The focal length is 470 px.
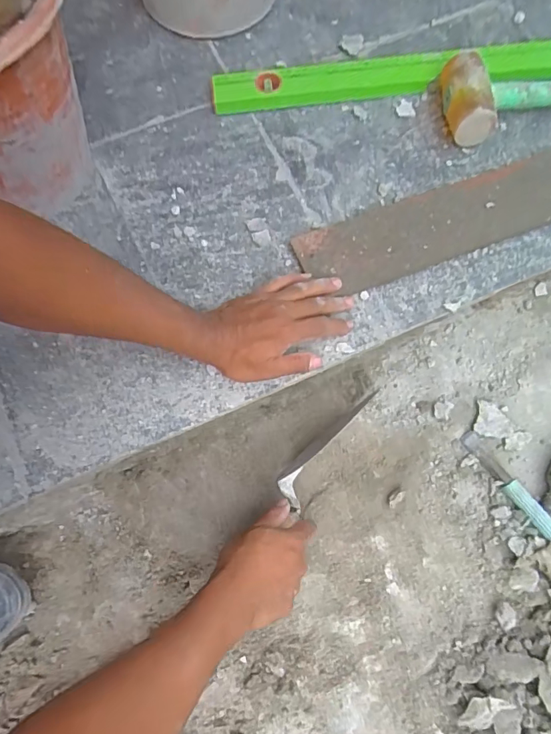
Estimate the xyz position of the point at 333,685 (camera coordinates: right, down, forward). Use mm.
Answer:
(62, 341, 451)

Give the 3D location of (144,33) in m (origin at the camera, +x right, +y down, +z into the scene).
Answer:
(-0.178, -0.449, 0.727)

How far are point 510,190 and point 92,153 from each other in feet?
1.65

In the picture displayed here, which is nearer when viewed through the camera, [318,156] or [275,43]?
[318,156]

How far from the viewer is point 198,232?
57.9cm

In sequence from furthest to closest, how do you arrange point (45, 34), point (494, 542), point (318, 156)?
point (318, 156)
point (494, 542)
point (45, 34)

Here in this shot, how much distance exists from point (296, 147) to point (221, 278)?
0.21 m

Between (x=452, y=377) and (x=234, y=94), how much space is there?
450mm

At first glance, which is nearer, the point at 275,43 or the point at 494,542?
the point at 494,542

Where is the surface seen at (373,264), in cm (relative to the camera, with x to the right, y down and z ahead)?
(11.1, -10.9, 54.2)

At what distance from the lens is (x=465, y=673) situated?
0.45m

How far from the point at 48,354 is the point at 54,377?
0.097ft

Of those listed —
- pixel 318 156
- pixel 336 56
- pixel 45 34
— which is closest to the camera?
pixel 45 34

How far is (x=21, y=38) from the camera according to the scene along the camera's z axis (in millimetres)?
432

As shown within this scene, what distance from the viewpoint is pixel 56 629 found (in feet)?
1.57

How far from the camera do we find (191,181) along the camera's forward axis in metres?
0.61

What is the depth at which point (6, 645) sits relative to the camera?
0.47m

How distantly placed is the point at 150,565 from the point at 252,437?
7.45 inches

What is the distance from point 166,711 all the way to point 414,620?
1.024 ft

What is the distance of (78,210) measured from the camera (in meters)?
0.60

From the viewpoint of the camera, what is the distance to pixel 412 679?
1.502 feet

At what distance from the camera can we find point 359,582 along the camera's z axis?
0.50 meters
